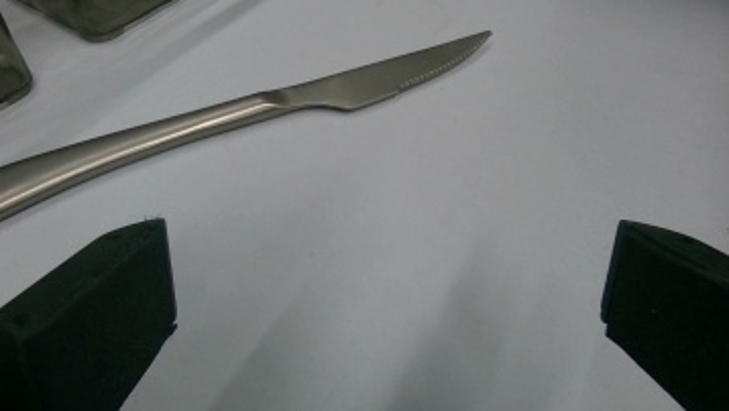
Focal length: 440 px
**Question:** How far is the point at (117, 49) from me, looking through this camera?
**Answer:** 188 mm.

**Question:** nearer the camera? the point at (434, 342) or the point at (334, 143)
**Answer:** The point at (434, 342).

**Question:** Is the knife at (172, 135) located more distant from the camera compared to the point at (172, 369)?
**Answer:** Yes.

